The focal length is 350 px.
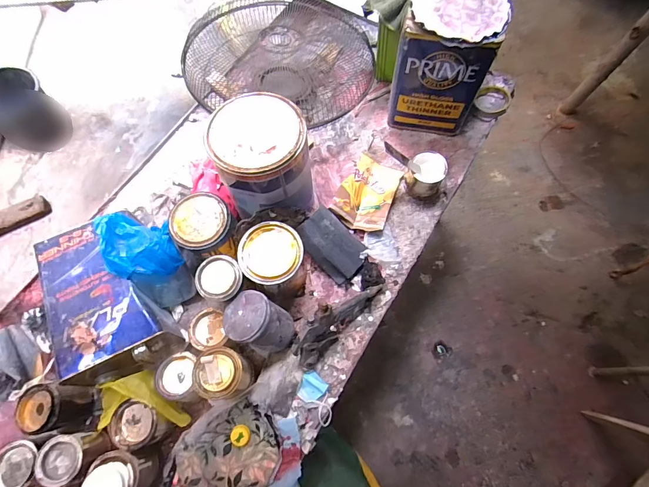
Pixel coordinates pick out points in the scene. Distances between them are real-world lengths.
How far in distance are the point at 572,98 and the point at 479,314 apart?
1091 millimetres

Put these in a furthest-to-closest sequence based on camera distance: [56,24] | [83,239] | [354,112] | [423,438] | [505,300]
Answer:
[56,24] → [505,300] → [423,438] → [354,112] → [83,239]

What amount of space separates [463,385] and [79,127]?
2.062m

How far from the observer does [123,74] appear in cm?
192.3

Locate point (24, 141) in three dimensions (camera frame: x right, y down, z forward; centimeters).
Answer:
(-142.0, -48.3, 167.2)

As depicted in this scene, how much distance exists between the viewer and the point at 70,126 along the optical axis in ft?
5.633

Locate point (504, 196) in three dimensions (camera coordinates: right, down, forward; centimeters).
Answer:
(75.3, -19.9, 148.2)

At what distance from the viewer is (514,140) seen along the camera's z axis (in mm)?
1662

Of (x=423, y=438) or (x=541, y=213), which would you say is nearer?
(x=423, y=438)

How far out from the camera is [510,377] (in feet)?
4.262

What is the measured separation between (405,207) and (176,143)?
534 millimetres

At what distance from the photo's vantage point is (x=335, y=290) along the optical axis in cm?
68.8

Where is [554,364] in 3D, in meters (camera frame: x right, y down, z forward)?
(0.853, 0.451, 1.313)

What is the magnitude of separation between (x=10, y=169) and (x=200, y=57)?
1.372 m

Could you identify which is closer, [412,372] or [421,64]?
[421,64]

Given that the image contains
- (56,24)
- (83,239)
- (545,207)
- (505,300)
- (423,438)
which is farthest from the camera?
(56,24)

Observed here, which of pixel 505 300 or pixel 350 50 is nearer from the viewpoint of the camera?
pixel 350 50

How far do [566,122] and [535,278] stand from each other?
2.608 feet

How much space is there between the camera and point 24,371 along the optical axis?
2.017 feet

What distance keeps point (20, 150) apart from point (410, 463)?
217.1 cm

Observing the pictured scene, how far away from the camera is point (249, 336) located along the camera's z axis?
1.714 feet

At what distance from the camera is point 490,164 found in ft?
5.394

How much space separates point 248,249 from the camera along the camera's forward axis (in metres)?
0.577
